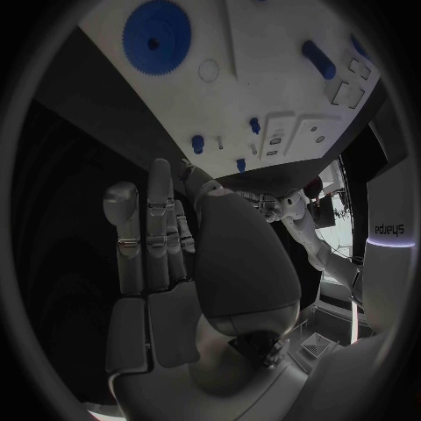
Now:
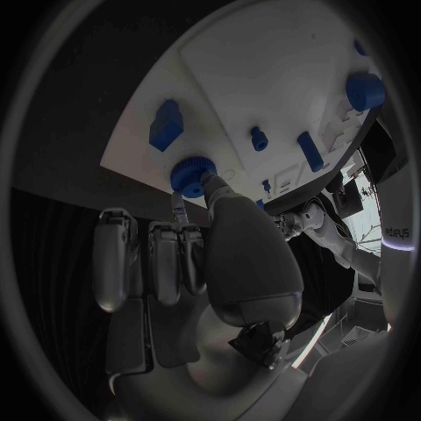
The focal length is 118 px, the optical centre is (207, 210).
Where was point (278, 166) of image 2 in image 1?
[273, 99]
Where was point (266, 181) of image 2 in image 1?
[255, 119]
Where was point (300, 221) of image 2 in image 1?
[280, 207]
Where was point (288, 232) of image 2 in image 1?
[268, 214]
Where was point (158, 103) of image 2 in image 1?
out of view
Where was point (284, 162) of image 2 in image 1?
[281, 98]
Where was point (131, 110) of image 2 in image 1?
out of view
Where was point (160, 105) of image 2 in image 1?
out of view
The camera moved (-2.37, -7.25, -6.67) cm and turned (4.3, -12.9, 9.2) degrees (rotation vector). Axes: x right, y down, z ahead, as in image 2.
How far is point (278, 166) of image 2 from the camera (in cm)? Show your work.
In image 1: (273, 99)
Lens distortion: too large to triangulate
Estimated depth ≈ 17.8 cm
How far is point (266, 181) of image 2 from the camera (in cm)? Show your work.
In image 1: (255, 119)
Lens distortion: too large to triangulate
Estimated depth ≈ 21.4 cm
